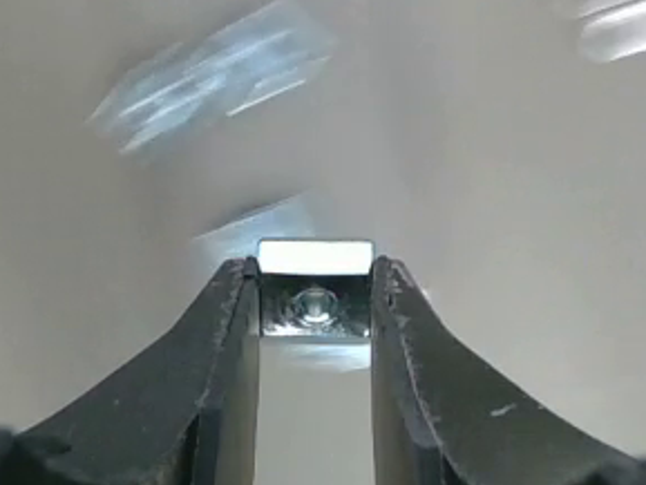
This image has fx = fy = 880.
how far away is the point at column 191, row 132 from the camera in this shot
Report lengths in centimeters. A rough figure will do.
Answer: The camera is 23 centimeters from the point at column 191, row 132.
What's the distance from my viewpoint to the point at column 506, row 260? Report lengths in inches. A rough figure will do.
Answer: Approximately 9 inches.
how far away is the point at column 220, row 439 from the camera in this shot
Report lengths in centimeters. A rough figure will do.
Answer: The depth is 8 centimeters.
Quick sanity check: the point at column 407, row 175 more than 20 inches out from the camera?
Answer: No
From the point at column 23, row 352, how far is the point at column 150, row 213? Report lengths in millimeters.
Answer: Just about 54 millimeters.
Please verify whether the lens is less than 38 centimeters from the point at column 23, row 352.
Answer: Yes
